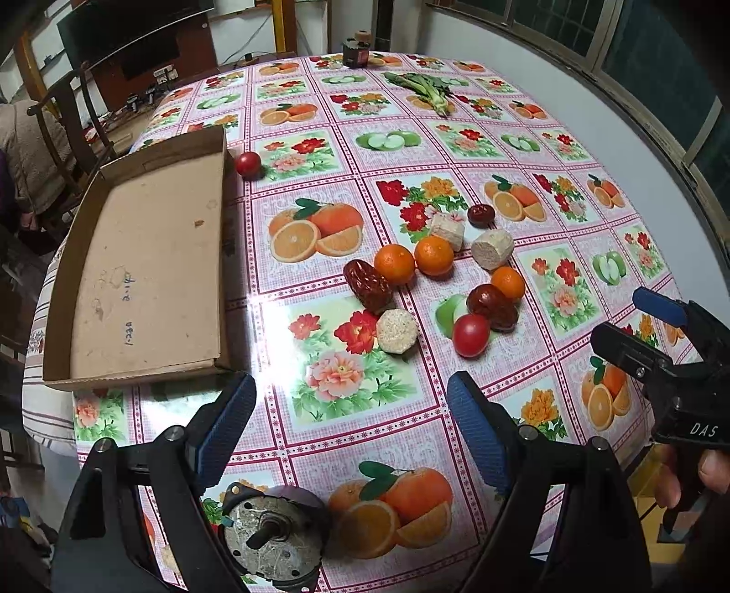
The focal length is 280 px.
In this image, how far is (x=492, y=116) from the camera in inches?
15.42

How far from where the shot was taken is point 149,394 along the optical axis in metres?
0.182

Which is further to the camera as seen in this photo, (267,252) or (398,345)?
(267,252)

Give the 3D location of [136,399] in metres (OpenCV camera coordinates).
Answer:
(-0.183, 0.086, 0.177)

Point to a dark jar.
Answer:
(356, 50)

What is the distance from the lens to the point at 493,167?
1.032 feet

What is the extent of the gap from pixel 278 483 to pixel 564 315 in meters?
0.301

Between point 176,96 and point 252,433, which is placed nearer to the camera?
point 252,433

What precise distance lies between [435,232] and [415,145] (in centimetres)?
16.4

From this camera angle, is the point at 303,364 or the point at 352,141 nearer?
the point at 303,364

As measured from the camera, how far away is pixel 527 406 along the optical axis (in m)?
0.191

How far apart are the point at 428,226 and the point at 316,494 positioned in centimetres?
25.5

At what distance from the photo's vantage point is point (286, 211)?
0.267m

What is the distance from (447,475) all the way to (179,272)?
0.287 m

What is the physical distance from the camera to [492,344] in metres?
0.214

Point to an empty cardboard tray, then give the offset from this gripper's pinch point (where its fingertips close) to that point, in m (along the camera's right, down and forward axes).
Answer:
(137, 269), offset (-0.217, -0.065, 0.094)

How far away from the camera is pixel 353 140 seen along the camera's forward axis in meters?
0.324

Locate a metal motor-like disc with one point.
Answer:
(269, 541)

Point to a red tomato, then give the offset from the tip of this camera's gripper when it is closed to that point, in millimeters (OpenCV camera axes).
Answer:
(471, 335), offset (89, -8, 63)

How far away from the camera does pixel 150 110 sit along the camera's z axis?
1.288 meters

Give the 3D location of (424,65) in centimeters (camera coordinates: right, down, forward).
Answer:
(17.8, -56.7, 48.9)

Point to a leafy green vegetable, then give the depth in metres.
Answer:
(427, 89), 0.371 metres
